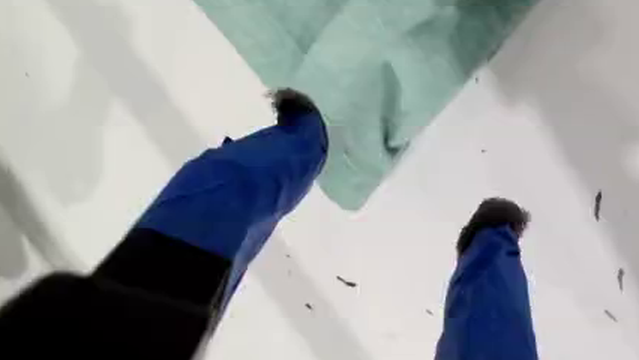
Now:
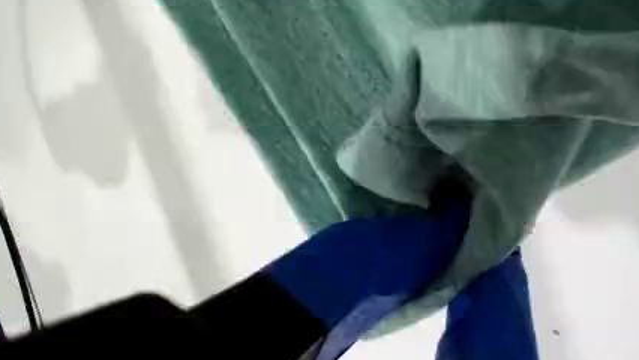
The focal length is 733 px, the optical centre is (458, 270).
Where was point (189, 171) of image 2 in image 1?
[43, 197]
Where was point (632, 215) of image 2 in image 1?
[250, 84]
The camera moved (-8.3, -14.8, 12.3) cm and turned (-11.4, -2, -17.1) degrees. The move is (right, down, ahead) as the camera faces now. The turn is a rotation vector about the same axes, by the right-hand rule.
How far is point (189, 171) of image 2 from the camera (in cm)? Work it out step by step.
In image 1: (43, 197)
Lens distortion: small
With the camera's turn undone = (43, 197) rotated by (11.4, 2, 17.1) degrees = (116, -73)
Shift in y = -73 - 171 = -244 px
Pixels from centre = -73 - 270 = -343 px
Depth = (focal length · move down - pixels from centre · move ahead) / shift = (733 · (-14.8) - (-343) · 12.3) / (-244) = (-10848.4 - (-4218.9)) / (-244) = -6629.5 / (-244) = 27.2 cm
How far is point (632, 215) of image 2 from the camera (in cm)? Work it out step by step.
In image 1: (250, 84)
Lens distortion: small
With the camera's turn undone = (250, 84) rotated by (11.4, 2, 17.1) degrees = (352, -133)
Shift in y = -133 - 215 = -348 px
Pixels from centre = -133 - 270 = -403 px
Depth = (focal length · move down - pixels from centre · move ahead) / shift = (733 · (-14.8) - (-403) · 12.3) / (-348) = (-10848.4 - (-4956.9)) / (-348) = -5891.5 / (-348) = 16.9 cm
